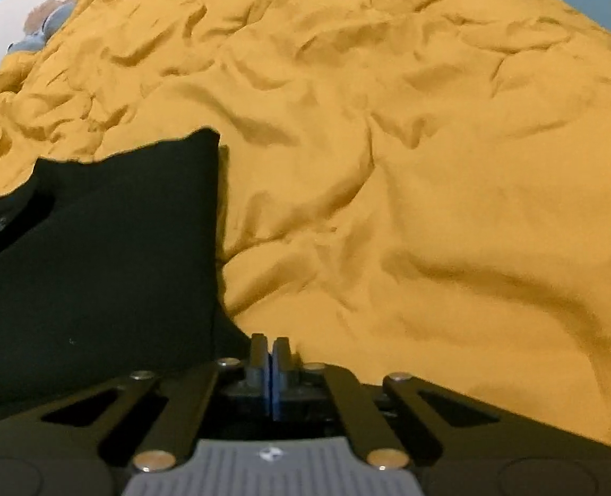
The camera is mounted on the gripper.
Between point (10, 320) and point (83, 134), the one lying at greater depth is point (83, 134).
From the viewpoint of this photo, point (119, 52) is forty-nine centimetres away.
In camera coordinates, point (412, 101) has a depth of twenty-five centimetres.
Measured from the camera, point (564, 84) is seventeen centimetres away.
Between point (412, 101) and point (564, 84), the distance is ten centimetres.
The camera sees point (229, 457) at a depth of six centimetres.
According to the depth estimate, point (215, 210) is twenty-four centimetres from the camera.
